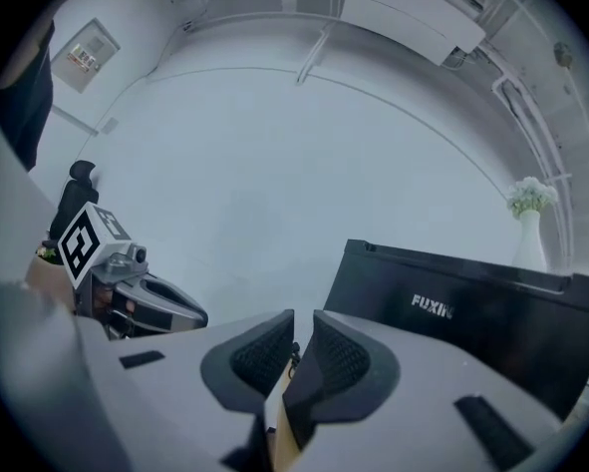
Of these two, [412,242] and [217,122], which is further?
[217,122]

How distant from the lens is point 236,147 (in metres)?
0.63

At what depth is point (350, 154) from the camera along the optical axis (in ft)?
2.02

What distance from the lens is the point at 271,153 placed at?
0.62m

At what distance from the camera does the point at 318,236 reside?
23.41 inches

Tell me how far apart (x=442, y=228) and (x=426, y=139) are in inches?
21.24

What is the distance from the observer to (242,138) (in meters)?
0.64

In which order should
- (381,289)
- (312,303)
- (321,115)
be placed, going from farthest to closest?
1. (321,115)
2. (312,303)
3. (381,289)

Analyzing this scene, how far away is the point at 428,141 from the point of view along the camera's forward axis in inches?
24.21

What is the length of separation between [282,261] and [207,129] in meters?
0.79

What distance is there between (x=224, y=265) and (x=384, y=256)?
23.08 inches

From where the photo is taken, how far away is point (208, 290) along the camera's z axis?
59.2cm

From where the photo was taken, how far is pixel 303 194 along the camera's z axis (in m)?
0.61

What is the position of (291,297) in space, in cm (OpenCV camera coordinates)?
(-1.4, 24.9, 58.0)

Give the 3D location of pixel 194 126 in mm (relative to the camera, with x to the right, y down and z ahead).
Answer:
(-565, -611, 654)

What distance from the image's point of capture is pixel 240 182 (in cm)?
61.9

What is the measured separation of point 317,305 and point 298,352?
0.21 m

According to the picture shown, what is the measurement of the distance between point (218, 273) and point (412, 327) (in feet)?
2.15

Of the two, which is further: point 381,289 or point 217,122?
point 217,122

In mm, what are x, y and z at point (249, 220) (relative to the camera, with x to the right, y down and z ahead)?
(-185, -66, 606)

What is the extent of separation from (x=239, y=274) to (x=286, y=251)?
0.710ft

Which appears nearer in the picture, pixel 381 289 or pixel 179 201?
pixel 381 289

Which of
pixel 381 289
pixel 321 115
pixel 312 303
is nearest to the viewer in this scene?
pixel 381 289
